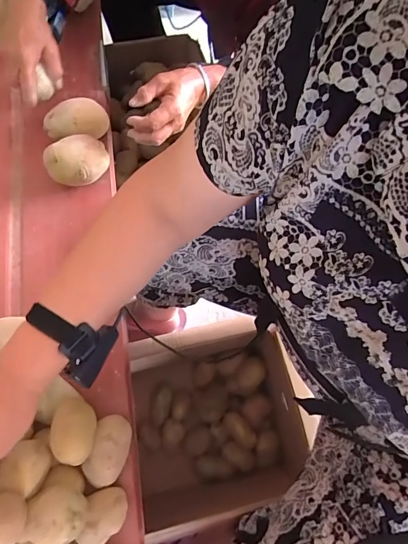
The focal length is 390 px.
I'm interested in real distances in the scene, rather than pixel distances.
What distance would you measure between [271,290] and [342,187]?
132 mm

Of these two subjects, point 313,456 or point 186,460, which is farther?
point 186,460

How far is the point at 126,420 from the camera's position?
19.56 inches

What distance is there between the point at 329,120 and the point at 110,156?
0.436 m

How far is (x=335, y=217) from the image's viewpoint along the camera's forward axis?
28.4cm

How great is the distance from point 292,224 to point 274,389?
57.5 cm

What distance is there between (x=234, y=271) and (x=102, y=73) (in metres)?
0.426

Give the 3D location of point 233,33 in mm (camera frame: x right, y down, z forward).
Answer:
(58, -468, 765)

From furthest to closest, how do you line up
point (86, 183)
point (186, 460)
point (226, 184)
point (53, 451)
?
1. point (186, 460)
2. point (86, 183)
3. point (53, 451)
4. point (226, 184)

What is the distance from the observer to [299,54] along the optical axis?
0.239 m

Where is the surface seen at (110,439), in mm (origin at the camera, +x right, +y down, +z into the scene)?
(-112, 202, 469)

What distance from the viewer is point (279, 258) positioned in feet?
1.105

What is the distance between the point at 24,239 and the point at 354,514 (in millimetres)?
570

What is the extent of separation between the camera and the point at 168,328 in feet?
2.975

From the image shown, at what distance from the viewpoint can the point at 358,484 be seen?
0.454 metres

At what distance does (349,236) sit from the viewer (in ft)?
0.934

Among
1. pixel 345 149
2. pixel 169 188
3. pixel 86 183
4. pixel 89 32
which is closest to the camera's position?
pixel 345 149

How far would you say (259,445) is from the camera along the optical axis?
2.628 ft

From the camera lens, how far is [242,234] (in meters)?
0.529

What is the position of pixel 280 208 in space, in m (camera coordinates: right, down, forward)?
(0.061, -0.051, 0.311)

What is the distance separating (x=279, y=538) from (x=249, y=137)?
0.460 meters

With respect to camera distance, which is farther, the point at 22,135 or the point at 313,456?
the point at 22,135

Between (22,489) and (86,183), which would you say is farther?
(86,183)
